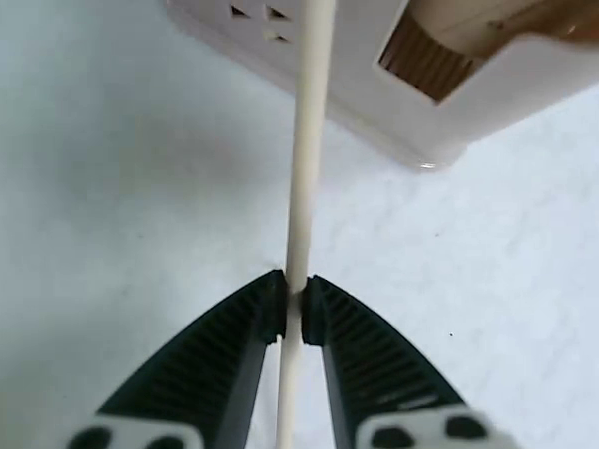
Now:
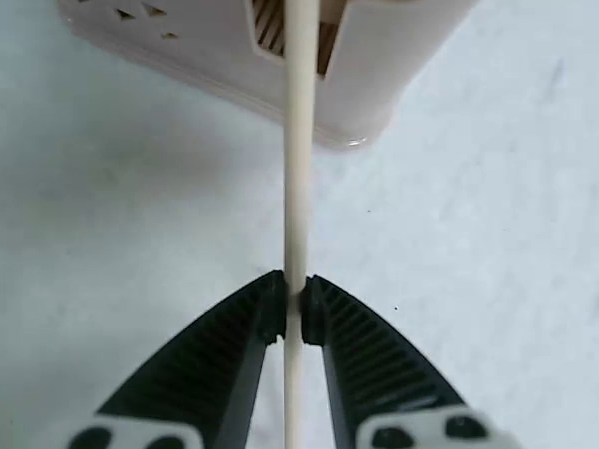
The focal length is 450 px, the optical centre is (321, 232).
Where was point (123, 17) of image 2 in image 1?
[235, 14]
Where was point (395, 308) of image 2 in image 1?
[450, 334]
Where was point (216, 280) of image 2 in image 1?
hidden
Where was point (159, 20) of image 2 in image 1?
[276, 24]
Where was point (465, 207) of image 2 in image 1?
[530, 242]
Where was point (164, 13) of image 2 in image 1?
[287, 18]
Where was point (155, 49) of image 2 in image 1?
[254, 48]
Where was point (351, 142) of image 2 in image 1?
[424, 165]
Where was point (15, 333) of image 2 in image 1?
[77, 307]
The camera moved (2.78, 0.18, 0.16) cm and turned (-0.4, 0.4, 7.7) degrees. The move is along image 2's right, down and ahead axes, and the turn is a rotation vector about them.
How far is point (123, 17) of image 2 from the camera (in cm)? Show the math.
Match in image 1: (235, 14)
Lens distortion: small
Corrected for the turn = (235, 14) rotated by (0.4, -0.4, -7.7) degrees = (203, 24)
Disparity in x = 203 − 123 = 80 px
Pixels from centre = 203 − 321 = -118 px
Depth = (focal length × move right − pixels from centre × move ahead) / disparity = (450 × 2.78 − (-118) × 0.16) / 80 = (1251 − (-18.88)) / 80 = 1269.88 / 80 = 15.9 cm
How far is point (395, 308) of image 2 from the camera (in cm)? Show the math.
Match in image 1: (450, 334)
Lens distortion: small
Corrected for the turn = (450, 334) rotated by (0.4, -0.4, -7.7) degrees = (459, 313)
Disparity in x = 459 − 395 = 64 px
Pixels from centre = 459 − 321 = 138 px
Depth = (focal length × move right − pixels from centre × move ahead) / disparity = (450 × 2.78 − 138 × 0.16) / 64 = (1251 − 22.08) / 64 = 1228.92 / 64 = 19.2 cm
